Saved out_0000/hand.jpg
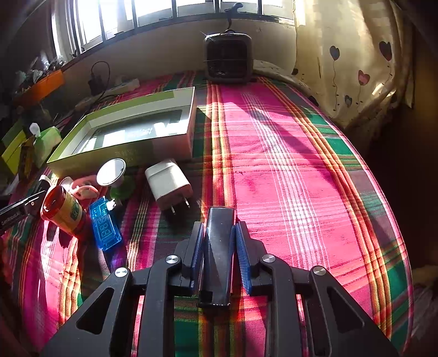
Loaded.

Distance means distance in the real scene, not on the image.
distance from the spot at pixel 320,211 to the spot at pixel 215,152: 5.0 inches
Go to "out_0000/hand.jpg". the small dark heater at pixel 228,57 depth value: 12.1 inches
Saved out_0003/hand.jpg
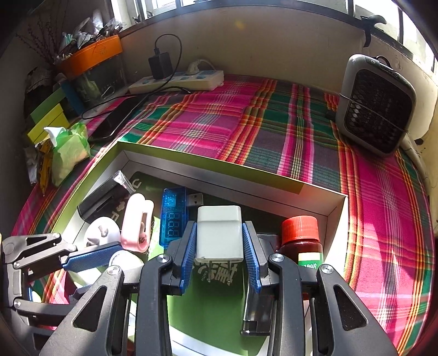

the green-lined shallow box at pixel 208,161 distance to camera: 5.4 inches
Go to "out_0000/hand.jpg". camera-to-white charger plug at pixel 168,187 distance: 5.4 inches
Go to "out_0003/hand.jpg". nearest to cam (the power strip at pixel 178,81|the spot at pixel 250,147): The spot at pixel 250,147
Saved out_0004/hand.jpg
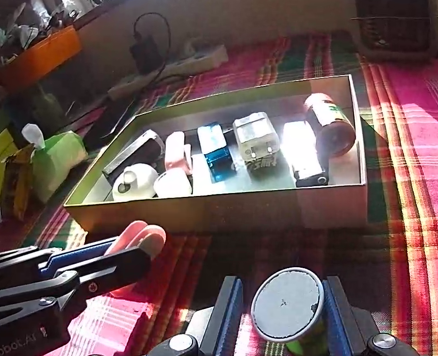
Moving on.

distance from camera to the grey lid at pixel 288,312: 3.7 inches
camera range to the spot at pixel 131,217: 8.5 inches
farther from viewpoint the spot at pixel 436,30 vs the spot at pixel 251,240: The spot at pixel 436,30
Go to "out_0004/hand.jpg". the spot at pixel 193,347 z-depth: 2.9 inches
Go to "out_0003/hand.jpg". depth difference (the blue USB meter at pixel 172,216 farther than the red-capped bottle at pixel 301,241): 1.5 inches
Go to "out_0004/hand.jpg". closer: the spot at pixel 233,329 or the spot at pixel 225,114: The spot at pixel 233,329
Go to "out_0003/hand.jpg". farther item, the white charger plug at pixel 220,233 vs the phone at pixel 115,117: The phone
